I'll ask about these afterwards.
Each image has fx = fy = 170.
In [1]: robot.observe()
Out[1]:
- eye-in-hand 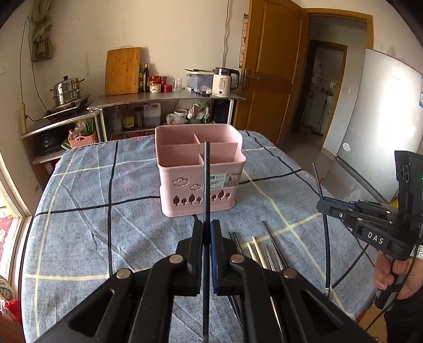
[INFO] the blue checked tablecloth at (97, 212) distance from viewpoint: 0.273 metres
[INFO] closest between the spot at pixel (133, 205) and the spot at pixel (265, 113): the spot at pixel (133, 205)
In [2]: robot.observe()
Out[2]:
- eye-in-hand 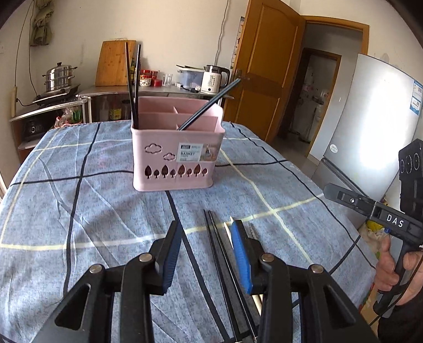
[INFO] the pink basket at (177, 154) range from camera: 0.257 metres
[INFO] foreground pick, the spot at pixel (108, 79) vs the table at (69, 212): the table at (69, 212)
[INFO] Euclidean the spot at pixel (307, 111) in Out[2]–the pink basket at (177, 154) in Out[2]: 3.944 metres
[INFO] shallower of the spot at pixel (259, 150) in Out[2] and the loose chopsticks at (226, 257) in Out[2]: the loose chopsticks at (226, 257) in Out[2]
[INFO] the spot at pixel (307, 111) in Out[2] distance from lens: 3.236 metres
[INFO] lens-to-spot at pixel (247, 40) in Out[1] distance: 1.097 metres
